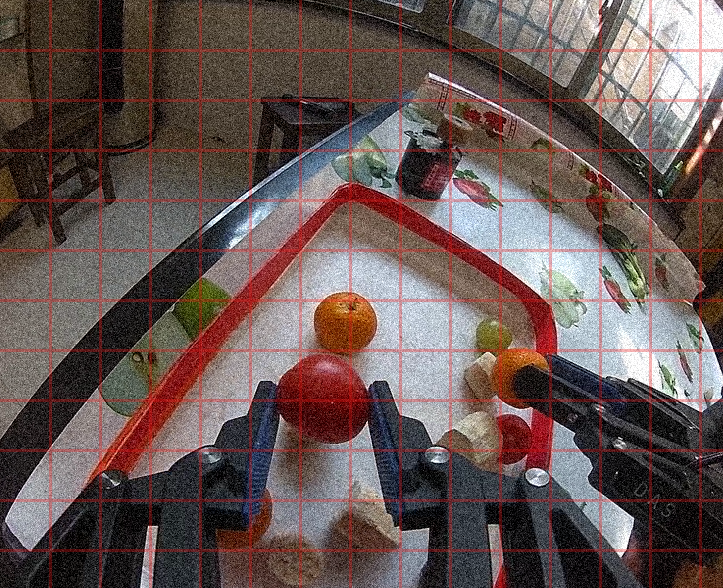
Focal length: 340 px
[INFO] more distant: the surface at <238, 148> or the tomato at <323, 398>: the surface at <238, 148>
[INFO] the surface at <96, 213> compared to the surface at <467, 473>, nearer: the surface at <467, 473>
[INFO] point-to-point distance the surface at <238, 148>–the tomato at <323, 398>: 186 centimeters
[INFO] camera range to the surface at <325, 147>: 34 centimeters
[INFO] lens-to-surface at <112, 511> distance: 5 centimeters
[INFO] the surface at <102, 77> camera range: 101 centimeters
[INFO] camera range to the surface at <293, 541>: 11 centimeters
